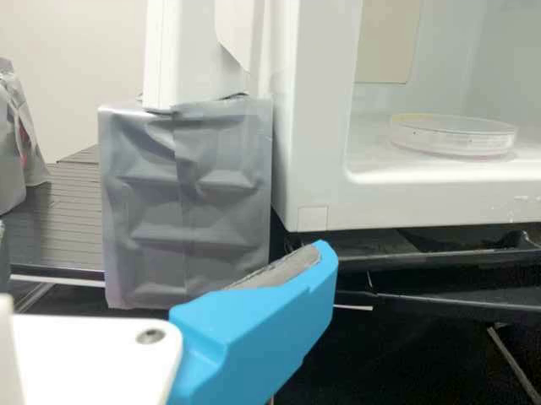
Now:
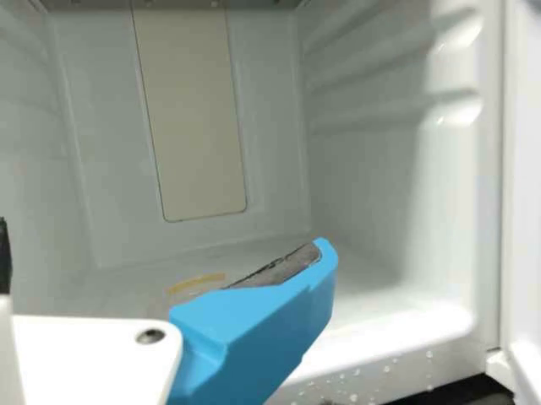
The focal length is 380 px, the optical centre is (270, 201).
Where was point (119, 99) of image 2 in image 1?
out of view
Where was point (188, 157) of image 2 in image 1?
[372, 16]
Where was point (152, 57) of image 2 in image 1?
out of view
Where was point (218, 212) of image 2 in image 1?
[385, 77]
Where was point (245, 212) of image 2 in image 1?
[407, 84]
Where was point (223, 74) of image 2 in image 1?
out of view
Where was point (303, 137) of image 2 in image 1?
[483, 13]
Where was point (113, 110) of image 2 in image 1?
out of view
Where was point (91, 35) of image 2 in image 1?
out of view
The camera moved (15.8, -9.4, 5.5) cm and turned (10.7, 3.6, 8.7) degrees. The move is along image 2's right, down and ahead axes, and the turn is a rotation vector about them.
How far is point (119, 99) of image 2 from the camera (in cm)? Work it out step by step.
Match in image 1: out of view, so can't triangulate
Depth by eye ≈ 41.5 cm
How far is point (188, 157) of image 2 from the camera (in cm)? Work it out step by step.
Match in image 1: (372, 16)
Lens distortion: small
Without the rotation = (372, 16) rotated by (-10.7, -3.6, -8.7) degrees = (319, 89)
Shift in x = 319 − 188 = 131 px
Pixels from centre = 319 − 270 = 49 px
Depth = (focal length × move right − pixels from centre × move ahead) ÷ shift = (380 × 15.8 − 49 × 5.5) ÷ 131 = (6004 − 269.5) ÷ 131 = 5734.5 ÷ 131 = 43.8 cm
